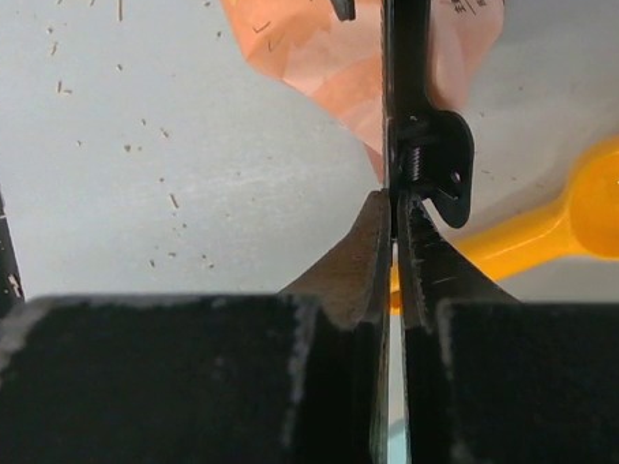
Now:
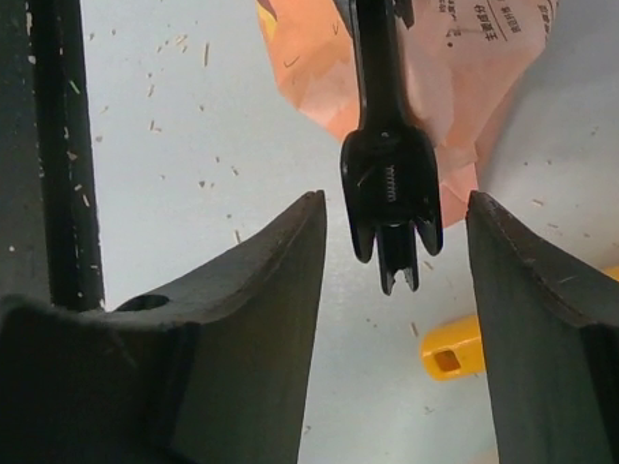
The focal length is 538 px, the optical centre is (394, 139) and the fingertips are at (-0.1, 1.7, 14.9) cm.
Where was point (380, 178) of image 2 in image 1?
[410, 159]
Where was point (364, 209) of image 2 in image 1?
[399, 186]
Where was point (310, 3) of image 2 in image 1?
out of view
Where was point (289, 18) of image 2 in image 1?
out of view
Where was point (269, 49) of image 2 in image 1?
[229, 12]
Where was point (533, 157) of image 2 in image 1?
[470, 109]
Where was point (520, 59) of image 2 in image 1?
[488, 33]
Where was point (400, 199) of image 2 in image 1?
[422, 178]
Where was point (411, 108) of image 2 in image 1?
[439, 93]
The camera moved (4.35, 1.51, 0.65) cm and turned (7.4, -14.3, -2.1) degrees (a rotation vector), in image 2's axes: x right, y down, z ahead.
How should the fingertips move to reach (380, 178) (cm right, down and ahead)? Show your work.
Same point in image 1: (410, 159)
Lens distortion: small
Without the rotation = (410, 159) rotated by (-7.4, 14.3, 2.1) degrees = (548, 235)
Disparity in x = 548 - 380 = 168 px
Pixels from centre = 548 - 394 = 154 px
Depth = (focal length × move right - pixels from centre × move ahead) / disparity = (538 × 4.35 - 154 × 0.65) / 168 = (2340.3 - 100.1) / 168 = 2240.2 / 168 = 13.3 cm
Right of the camera = (x - centre x) × depth / focal length = (380 - 394) × 13.3 / 538 = -0.3 cm
Down from the camera = (y - centre y) × depth / focal length = (178 - 139) × 13.3 / 538 = 1.0 cm
From the fingertips = (right, down, depth) - fingertips = (-0.3, 1.0, 13.3) - (-0.1, 1.7, 14.9) = (-0.2, -0.7, -1.6) cm
Would closing now pinch that exact spot? maybe
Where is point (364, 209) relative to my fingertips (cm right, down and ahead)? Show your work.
Same point in image 1: (399, 186)
Lens distortion: small
Without the rotation = (399, 186) rotated by (-7.4, 14.3, 2.1) degrees = (535, 263)
Disparity in x = 535 - 364 = 171 px
Pixels from centre = 535 - 394 = 141 px
Depth = (focal length × move right - pixels from centre × move ahead) / disparity = (538 × 4.35 - 141 × 0.65) / 171 = (2340.3 - 91.65) / 171 = 2248.65 / 171 = 13.2 cm
Right of the camera = (x - centre x) × depth / focal length = (364 - 394) × 13.2 / 538 = -0.7 cm
Down from the camera = (y - centre y) × depth / focal length = (209 - 139) × 13.2 / 538 = 1.7 cm
From the fingertips = (right, down, depth) - fingertips = (-0.7, 1.7, 13.2) - (-0.1, 1.7, 14.9) = (-0.6, 0.0, -1.7) cm
Would closing now pinch that exact spot? maybe
